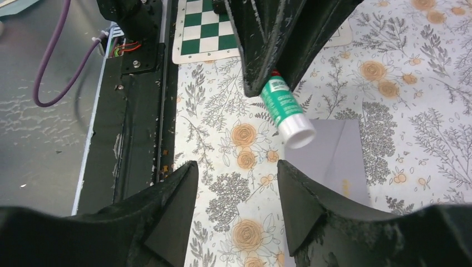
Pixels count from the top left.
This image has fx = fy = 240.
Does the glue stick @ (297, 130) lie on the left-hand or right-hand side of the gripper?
Right
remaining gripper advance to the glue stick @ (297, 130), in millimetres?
About 6 millimetres
